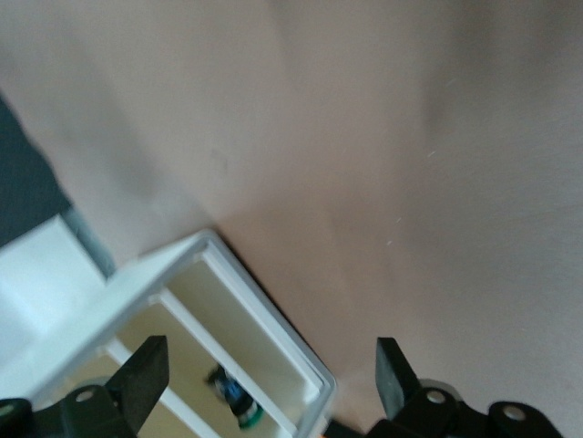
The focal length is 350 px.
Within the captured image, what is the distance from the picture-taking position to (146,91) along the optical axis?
1.122 ft

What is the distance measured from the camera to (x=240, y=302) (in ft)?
1.493

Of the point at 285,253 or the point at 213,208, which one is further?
the point at 213,208

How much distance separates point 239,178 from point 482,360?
268 mm

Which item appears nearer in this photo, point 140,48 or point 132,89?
point 140,48

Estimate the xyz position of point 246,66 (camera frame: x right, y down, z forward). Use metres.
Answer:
(-0.035, -0.113, 0.253)

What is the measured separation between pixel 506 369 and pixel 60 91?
575 millimetres

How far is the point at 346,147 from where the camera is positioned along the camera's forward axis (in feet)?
0.803

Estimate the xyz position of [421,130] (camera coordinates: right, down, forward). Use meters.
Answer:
(0.075, -0.054, 0.207)

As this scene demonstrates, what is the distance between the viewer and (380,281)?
0.310m

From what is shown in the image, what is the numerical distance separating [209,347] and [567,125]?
14.52 inches

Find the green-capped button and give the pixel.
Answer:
[237,403]

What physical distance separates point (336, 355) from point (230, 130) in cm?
30.4

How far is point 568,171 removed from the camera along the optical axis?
17.5 centimetres

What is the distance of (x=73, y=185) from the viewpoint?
2.097 ft

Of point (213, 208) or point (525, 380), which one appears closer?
point (525, 380)

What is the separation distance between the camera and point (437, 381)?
351mm

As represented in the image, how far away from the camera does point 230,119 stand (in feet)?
0.974
